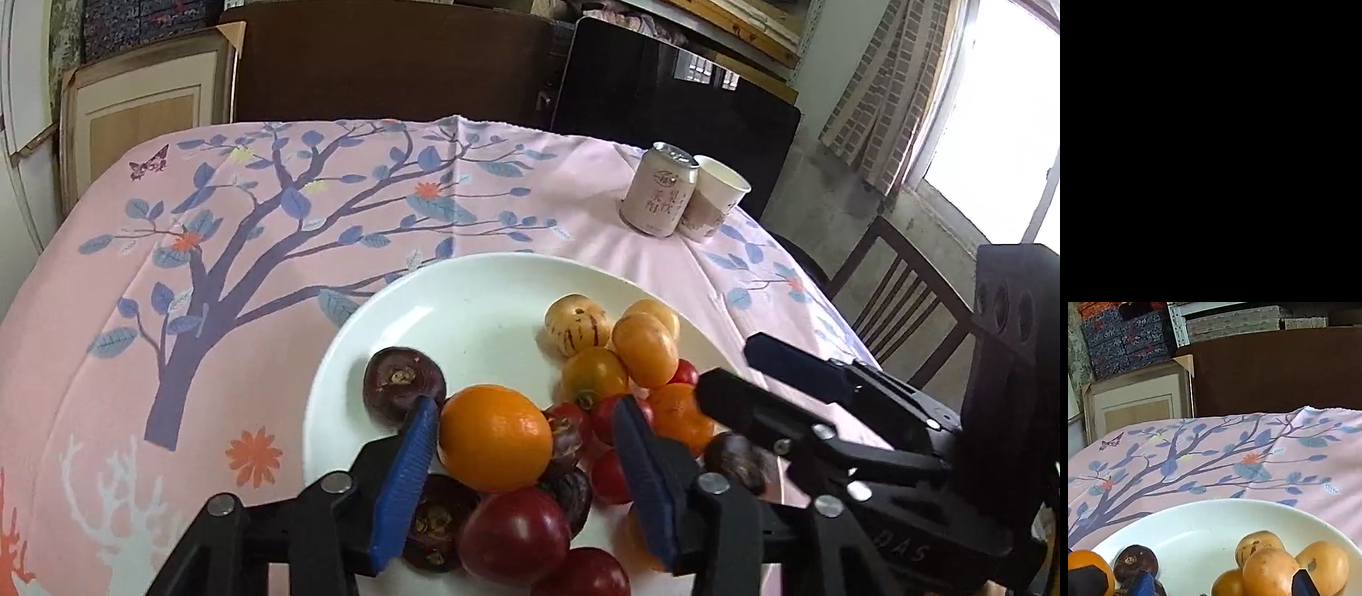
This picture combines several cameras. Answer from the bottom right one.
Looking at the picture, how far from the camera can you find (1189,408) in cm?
119.0

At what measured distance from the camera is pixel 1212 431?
0.523 meters

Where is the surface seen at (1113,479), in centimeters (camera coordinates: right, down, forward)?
(-16.9, 4.5, 45.7)

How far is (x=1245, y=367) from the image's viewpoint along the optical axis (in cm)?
111.6

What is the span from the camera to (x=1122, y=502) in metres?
0.377

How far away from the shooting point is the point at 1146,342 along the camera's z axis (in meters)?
1.336

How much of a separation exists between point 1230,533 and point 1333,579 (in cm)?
11.2

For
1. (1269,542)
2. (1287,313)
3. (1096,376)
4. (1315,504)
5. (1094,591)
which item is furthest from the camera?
(1096,376)

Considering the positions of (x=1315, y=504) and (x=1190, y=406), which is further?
(x=1190, y=406)

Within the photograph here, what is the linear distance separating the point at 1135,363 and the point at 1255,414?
1044mm

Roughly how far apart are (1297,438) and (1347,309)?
2.901 ft

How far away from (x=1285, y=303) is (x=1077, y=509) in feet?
3.564

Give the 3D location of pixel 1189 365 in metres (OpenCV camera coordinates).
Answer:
(-0.109, -0.354, 1.166)

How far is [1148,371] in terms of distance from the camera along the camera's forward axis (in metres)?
1.250

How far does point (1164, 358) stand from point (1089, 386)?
1.406 feet

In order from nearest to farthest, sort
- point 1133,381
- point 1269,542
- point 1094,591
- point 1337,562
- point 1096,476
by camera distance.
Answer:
point 1094,591
point 1337,562
point 1269,542
point 1096,476
point 1133,381

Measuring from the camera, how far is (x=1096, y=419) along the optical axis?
4.620 feet

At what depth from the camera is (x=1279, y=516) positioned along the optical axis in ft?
0.796

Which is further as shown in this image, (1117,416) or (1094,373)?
(1094,373)

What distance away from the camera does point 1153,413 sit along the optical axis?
126.8 centimetres

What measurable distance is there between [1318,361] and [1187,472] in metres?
0.800

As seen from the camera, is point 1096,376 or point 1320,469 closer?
point 1320,469

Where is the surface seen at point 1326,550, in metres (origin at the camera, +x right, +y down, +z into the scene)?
(0.077, 0.068, 0.179)
